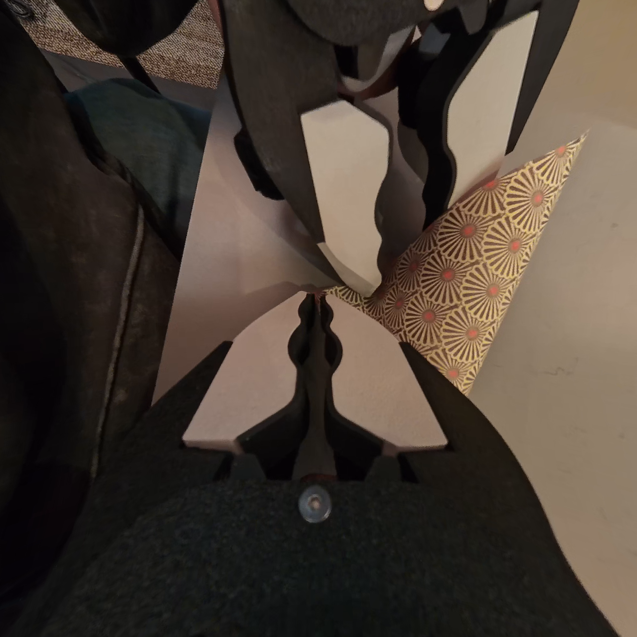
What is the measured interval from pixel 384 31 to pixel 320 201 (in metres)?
0.041

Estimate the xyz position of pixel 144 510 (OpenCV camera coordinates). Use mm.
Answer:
(-33, 37, 51)

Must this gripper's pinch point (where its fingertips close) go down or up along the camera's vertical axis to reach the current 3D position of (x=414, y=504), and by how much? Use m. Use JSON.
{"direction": "down", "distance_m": 0.045}

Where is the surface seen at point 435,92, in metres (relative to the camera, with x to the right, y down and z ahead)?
(0.037, -0.071, 0.084)

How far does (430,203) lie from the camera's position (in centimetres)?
11.8

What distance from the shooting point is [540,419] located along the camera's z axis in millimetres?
155

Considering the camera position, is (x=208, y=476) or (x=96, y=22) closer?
(x=208, y=476)

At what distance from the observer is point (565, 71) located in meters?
0.160

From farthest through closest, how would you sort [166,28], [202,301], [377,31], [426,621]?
[166,28] > [202,301] > [377,31] > [426,621]

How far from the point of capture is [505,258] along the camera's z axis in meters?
0.103

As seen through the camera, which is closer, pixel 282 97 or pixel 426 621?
pixel 426 621

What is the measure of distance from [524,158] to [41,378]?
0.320 meters

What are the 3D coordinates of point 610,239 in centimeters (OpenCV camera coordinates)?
(17.4, -4.7, 16.0)

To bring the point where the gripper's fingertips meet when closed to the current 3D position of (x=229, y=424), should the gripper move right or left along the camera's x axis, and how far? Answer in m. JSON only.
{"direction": "left", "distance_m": 0.022}

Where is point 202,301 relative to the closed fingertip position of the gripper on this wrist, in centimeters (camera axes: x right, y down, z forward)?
(-6.3, 0.1, 0.3)

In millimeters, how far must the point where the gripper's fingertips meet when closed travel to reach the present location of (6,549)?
244

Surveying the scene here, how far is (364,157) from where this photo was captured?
84mm

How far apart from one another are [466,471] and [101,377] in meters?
0.211

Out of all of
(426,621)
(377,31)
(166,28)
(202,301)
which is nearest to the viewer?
(426,621)

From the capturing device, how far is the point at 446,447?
0.063 meters

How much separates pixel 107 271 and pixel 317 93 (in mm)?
169

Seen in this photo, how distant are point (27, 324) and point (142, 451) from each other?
171 millimetres

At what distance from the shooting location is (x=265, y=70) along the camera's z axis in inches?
2.44

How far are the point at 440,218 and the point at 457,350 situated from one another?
56 millimetres

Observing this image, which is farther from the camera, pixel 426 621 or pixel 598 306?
pixel 598 306

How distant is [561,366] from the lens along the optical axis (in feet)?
0.513

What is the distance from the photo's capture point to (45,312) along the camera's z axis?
17.5 centimetres
